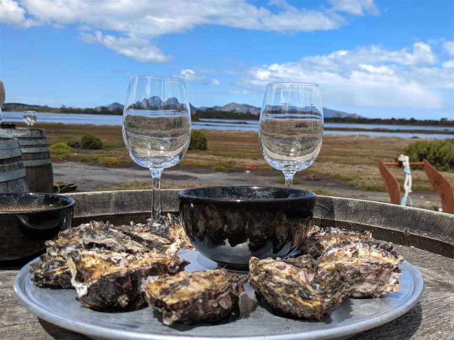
### Need the closer of the wine glass located at (156, 126) and the point at (225, 216) to the camera. Reply in plain English.
the point at (225, 216)

### Distance of the black ceramic bowl located at (245, 222) from the lens? Reply in plain English.
That's 649 mm.

### distance camera the point at (141, 129)
Reply in plain English.
Looks like 841 mm.

### Who's closer to the camera, the point at (162, 129) or the point at (318, 277)? Reply in plain English.
It's the point at (318, 277).

### Estimate the distance that separates the point at (225, 216) and the black ceramic bowl located at (245, 222). Reply in plain English.
19 mm

